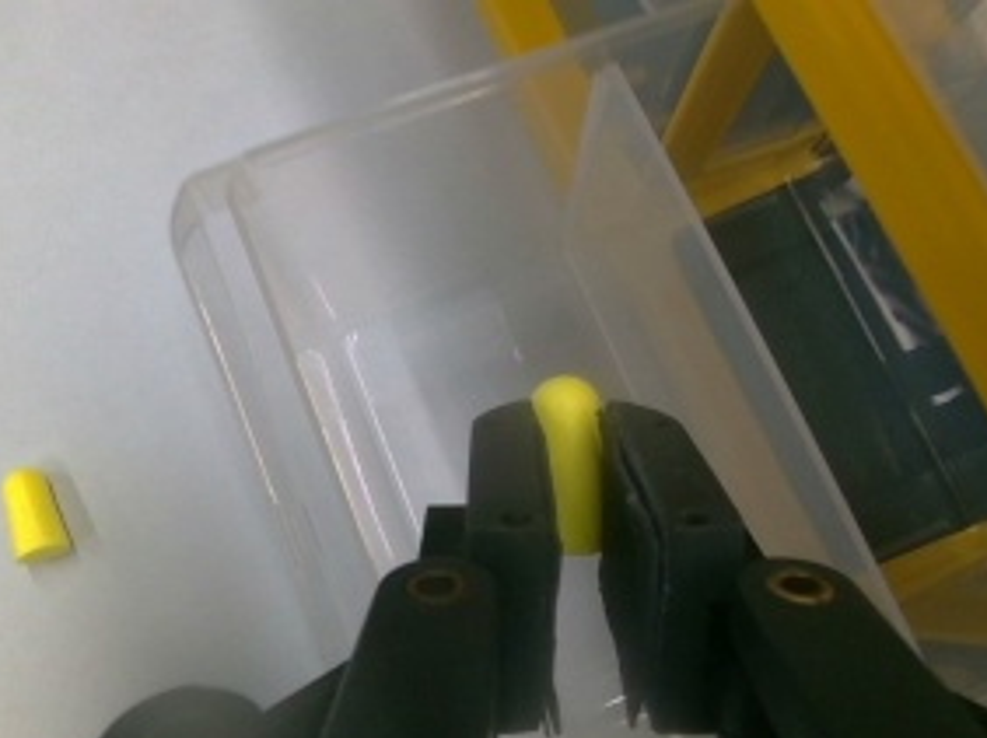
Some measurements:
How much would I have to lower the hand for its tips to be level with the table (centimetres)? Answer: ~10 cm
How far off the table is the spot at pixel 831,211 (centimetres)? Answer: ~2 cm
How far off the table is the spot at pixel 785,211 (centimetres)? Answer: ~2 cm
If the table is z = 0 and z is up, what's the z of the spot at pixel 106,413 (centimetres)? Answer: ~0 cm
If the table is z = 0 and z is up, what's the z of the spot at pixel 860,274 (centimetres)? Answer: ~2 cm
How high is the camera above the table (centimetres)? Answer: ~21 cm
